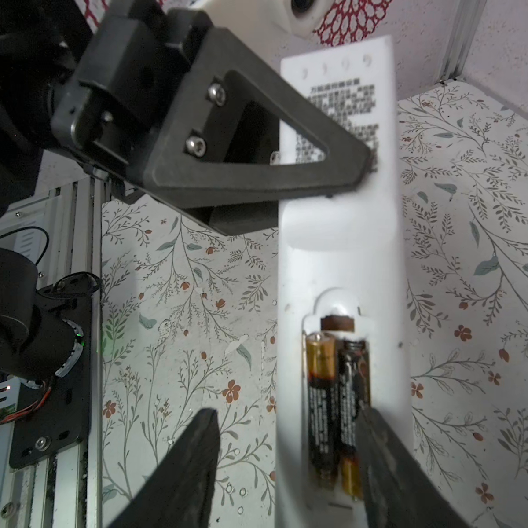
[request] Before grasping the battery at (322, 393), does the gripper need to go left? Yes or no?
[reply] No.
